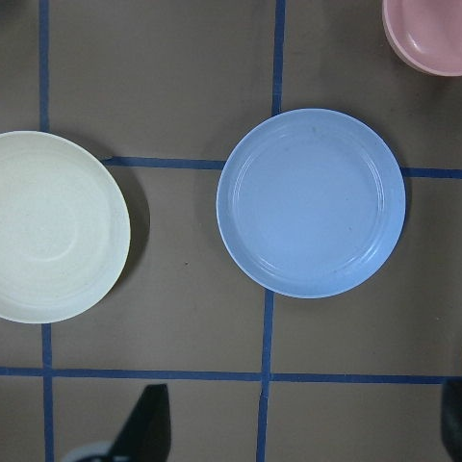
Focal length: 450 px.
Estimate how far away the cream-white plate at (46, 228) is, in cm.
47.9
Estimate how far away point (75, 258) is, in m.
0.49
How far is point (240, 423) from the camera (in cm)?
52.5
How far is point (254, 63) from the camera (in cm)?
47.9
